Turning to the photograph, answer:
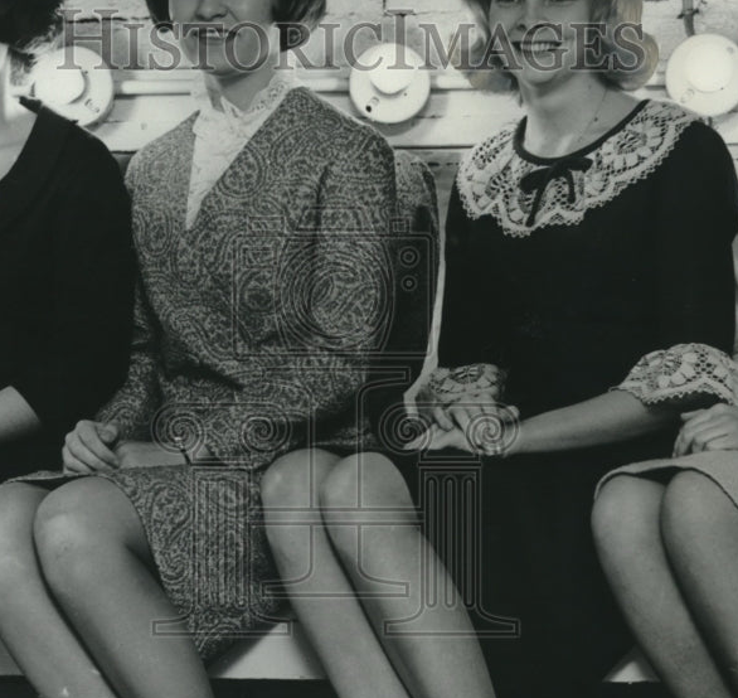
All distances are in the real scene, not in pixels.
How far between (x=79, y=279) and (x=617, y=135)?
34.6 inches

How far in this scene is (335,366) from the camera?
8.57 ft

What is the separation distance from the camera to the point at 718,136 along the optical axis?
2643mm

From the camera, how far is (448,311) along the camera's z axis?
2651 millimetres

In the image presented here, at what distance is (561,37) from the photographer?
8.67 ft

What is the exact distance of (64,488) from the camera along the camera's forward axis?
2591 mm

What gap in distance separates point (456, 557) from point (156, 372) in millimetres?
563

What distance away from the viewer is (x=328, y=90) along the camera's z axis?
268cm

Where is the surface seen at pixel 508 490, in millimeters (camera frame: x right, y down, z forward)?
(217, 221, 2601)

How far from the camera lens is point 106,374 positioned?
2.66 meters

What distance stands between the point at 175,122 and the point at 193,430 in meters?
0.50

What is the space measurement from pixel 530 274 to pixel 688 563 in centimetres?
51

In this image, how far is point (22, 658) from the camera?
257cm

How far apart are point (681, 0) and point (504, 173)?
1.30ft

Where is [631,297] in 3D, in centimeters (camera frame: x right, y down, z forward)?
(41, -8, 259)

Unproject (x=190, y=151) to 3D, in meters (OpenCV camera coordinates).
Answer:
(-0.29, -0.32, 2.68)

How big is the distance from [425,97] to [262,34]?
277 mm

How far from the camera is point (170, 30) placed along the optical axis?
2694mm
